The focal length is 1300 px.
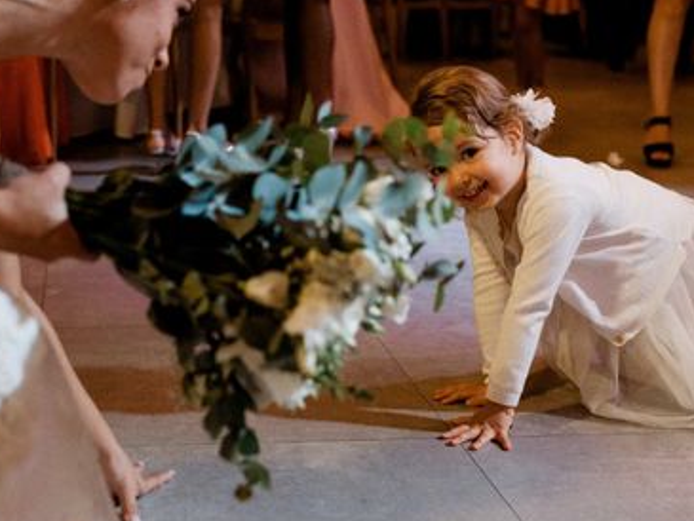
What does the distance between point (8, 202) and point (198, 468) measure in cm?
110

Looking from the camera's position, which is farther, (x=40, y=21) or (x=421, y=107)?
(x=421, y=107)

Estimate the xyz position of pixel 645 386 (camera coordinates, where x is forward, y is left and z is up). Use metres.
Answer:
(2.76, -0.62, -0.26)

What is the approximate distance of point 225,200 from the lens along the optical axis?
142cm

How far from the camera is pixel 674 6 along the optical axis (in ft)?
17.1

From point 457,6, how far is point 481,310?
8.17 metres

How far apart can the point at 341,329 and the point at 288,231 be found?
123 mm

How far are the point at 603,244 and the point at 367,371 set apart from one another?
633 mm

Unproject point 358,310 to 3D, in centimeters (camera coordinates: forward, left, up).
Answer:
(138, -1, -5)

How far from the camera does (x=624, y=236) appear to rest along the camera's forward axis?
8.74 ft

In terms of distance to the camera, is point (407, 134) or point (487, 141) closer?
point (407, 134)

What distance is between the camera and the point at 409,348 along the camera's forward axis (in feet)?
10.3

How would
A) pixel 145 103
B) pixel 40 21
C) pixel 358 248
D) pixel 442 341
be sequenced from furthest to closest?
1. pixel 145 103
2. pixel 442 341
3. pixel 40 21
4. pixel 358 248

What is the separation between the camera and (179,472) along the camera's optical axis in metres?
2.35

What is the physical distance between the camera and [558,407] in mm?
2773

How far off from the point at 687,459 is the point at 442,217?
1232mm

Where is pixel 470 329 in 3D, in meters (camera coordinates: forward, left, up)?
(3.32, -0.31, -0.18)

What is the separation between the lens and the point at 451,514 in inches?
87.6

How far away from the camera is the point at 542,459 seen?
2.48 m

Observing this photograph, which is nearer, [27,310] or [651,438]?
[27,310]

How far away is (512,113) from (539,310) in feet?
1.29

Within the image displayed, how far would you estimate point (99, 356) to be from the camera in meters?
3.00

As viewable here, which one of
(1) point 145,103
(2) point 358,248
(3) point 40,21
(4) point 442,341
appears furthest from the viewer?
(1) point 145,103
